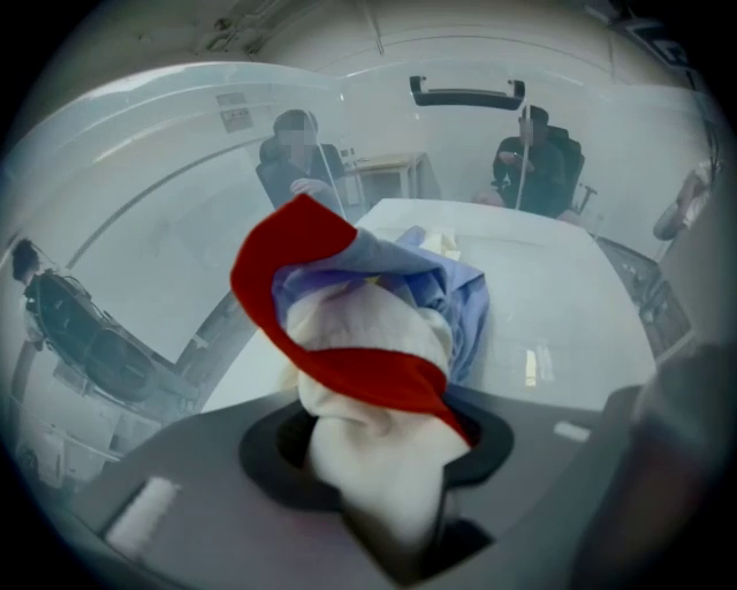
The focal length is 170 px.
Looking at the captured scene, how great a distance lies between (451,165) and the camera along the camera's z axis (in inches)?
15.41

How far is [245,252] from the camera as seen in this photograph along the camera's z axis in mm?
67

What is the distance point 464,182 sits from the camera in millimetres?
406

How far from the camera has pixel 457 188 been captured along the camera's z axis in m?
0.43

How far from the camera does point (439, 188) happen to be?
1.479ft
